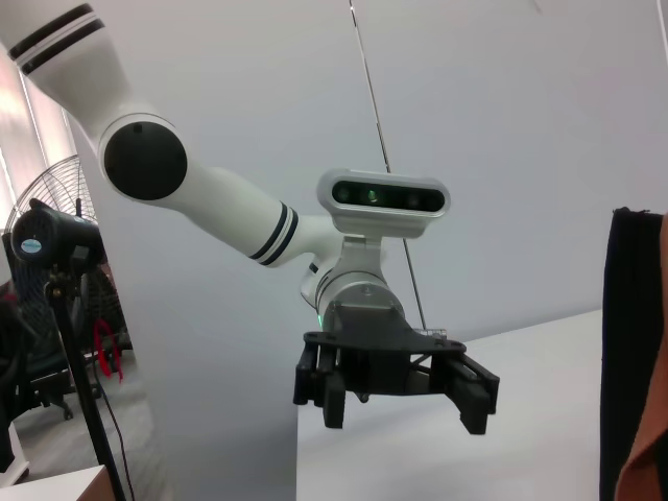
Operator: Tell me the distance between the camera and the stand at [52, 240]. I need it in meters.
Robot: 1.552 m.
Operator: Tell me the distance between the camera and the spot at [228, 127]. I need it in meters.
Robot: 0.856 m.
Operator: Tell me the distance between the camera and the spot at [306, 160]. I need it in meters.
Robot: 0.863 m.
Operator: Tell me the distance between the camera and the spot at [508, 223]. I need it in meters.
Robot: 0.881 m.
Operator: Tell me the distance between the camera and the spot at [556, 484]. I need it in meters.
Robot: 0.483 m.
